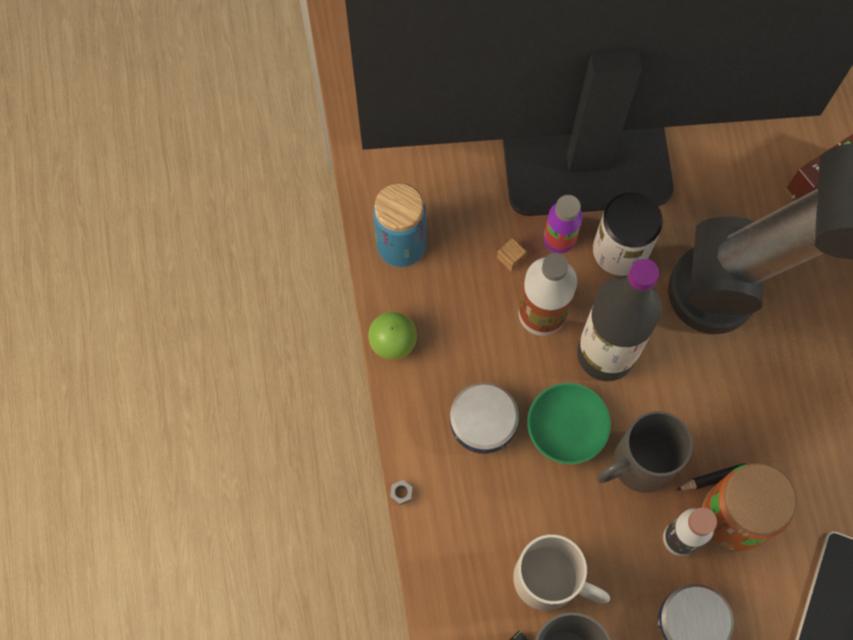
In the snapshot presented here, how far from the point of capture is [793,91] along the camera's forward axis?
156.9 cm

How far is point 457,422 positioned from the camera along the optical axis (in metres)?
1.55

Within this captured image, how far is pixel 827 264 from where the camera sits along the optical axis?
1.65 metres

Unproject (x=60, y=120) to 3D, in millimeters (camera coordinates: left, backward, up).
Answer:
(721, -2478, 393)

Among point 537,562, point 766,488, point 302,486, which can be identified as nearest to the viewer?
point 766,488

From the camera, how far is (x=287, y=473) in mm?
2259

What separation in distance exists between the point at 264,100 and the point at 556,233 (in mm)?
1064

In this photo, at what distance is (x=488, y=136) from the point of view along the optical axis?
5.316 ft

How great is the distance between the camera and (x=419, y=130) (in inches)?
62.48

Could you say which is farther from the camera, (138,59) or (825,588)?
(138,59)

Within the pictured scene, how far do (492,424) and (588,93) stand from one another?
0.42 meters

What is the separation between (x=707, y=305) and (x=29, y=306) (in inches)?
53.43

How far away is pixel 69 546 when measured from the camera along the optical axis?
2.22 m

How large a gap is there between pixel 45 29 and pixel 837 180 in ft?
5.83

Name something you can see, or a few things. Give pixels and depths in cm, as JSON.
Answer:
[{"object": "marker", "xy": [708, 478], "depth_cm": 155.1}, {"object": "nut", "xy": [404, 499], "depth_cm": 154.5}]

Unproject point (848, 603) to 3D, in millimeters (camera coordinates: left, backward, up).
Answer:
(-507, -1510, -340)

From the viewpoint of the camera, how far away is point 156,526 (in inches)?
87.81
